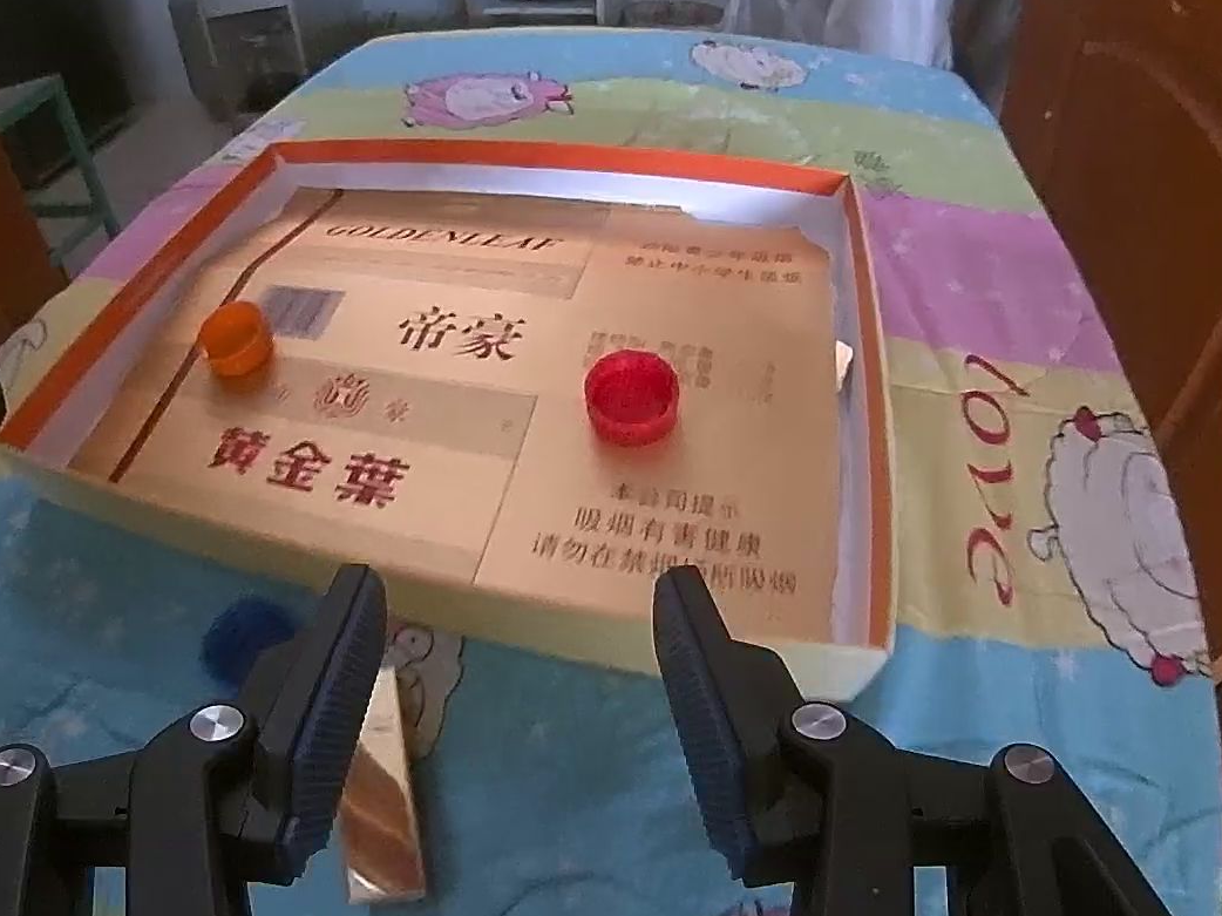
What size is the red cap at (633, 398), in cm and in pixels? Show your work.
True size ≈ 3.1 cm
Edges: (585, 398), (678, 398)
Apparent size = 678 − 585 = 93 px
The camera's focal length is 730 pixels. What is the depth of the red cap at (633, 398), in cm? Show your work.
Depth = focal length × true size ÷ apparent size = 730 × 3.1 ÷ 93 = 24.3 cm
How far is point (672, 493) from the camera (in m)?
0.219
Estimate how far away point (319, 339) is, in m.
0.280
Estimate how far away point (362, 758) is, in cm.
15.5
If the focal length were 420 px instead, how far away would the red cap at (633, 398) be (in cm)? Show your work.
Depth = focal length × true size ÷ apparent size = 420 × 3.1 ÷ 93 = 14.0 cm
